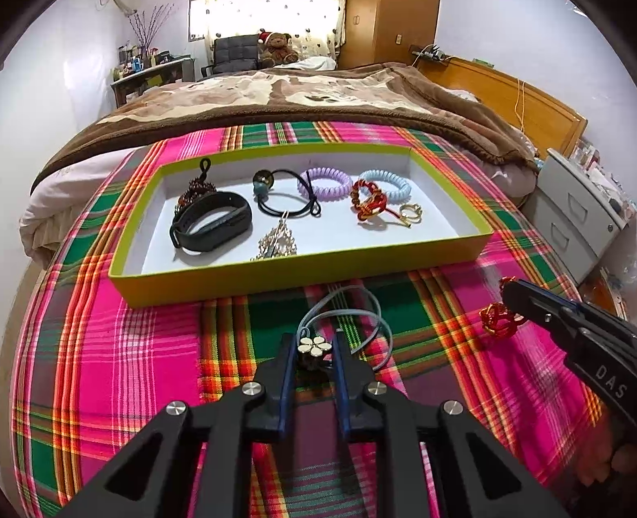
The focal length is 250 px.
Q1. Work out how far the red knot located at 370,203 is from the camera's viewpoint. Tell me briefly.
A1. About 19.7cm.

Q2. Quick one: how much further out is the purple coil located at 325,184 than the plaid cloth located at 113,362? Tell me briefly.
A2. Estimated 13.4cm.

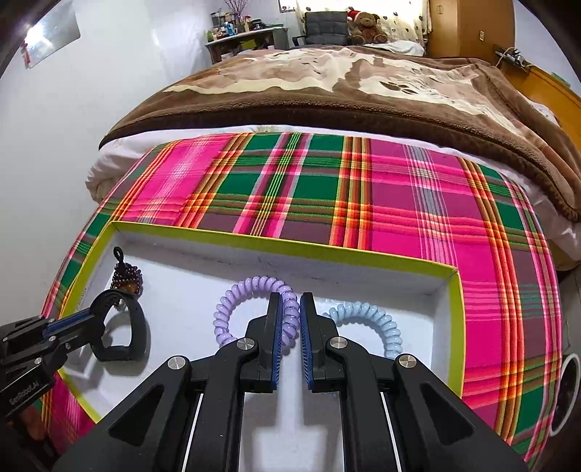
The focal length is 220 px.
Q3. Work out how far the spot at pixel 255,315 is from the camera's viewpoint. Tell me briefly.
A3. About 13.2cm.

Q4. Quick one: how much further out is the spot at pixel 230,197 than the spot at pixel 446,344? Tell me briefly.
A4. Estimated 10.9cm.

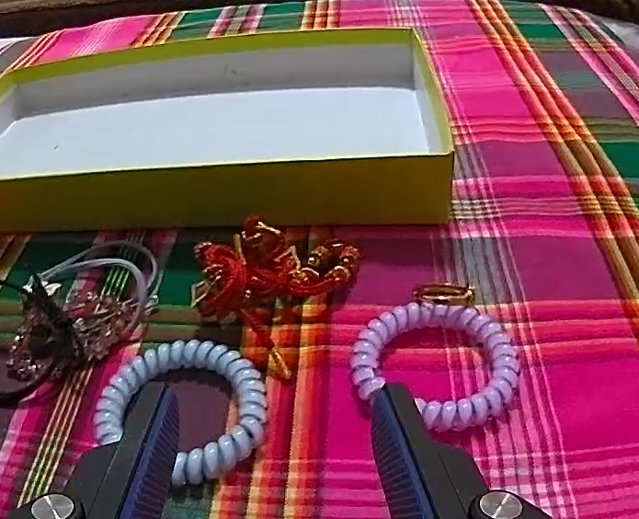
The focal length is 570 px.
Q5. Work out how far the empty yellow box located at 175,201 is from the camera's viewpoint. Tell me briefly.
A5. About 22.9cm.

